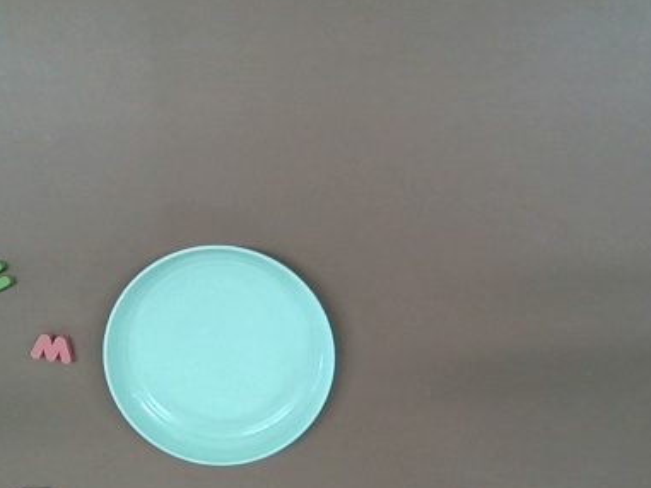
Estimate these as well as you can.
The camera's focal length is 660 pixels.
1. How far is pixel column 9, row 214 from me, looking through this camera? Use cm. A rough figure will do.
56 cm
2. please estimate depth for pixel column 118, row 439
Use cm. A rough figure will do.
59 cm
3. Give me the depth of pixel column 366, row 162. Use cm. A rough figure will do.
56 cm
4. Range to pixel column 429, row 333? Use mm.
586 mm
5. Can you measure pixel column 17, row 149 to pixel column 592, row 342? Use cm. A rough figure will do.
53 cm
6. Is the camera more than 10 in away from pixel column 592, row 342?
yes
